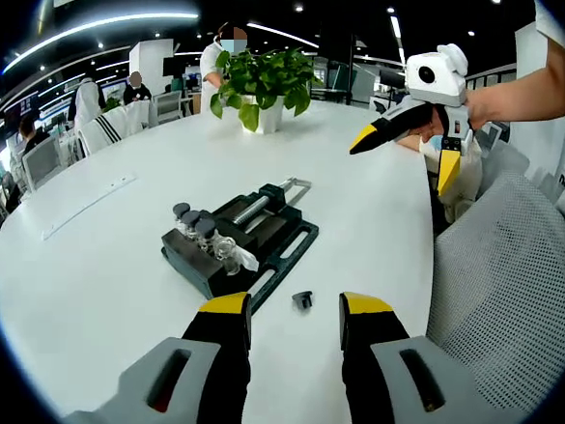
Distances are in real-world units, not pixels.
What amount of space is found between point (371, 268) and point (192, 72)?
646.0 centimetres

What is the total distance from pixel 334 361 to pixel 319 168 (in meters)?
0.362

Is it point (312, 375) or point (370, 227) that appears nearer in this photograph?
point (312, 375)

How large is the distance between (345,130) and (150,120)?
102.0 cm

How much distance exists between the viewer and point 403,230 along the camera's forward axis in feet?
0.856

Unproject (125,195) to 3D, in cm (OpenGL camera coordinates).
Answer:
(-32.3, 3.1, -32.7)

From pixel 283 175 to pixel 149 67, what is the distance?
250.66 inches

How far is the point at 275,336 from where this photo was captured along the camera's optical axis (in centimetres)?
15.0

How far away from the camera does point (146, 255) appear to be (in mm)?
213

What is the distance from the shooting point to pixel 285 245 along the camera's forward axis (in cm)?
23.4

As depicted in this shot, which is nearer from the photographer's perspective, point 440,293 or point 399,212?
point 440,293

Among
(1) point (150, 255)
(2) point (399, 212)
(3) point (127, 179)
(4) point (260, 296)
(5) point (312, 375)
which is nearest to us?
(5) point (312, 375)

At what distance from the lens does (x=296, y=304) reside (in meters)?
0.176

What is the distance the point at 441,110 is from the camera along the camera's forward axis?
175mm

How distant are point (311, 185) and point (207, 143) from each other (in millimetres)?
386

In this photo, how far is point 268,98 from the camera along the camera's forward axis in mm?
538

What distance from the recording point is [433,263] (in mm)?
207

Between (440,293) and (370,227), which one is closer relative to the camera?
(440,293)

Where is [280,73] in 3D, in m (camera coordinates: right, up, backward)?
(-0.010, 0.401, -0.498)

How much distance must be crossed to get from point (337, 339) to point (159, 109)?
10.991ft

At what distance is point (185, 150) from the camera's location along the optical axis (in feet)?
1.704

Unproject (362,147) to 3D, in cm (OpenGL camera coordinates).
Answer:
(10.1, 8.2, -23.6)

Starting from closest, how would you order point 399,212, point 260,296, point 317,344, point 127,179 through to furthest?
point 317,344 → point 260,296 → point 399,212 → point 127,179
